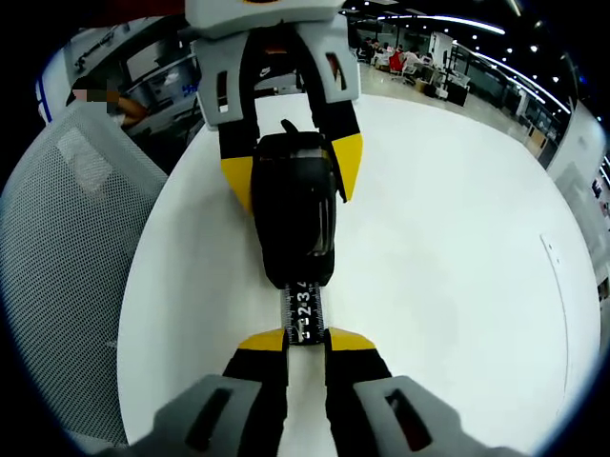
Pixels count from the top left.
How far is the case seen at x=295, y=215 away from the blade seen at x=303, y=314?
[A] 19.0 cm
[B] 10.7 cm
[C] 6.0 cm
C

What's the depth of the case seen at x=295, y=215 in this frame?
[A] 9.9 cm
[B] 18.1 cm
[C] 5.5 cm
A

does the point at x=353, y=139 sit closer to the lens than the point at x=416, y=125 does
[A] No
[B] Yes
B

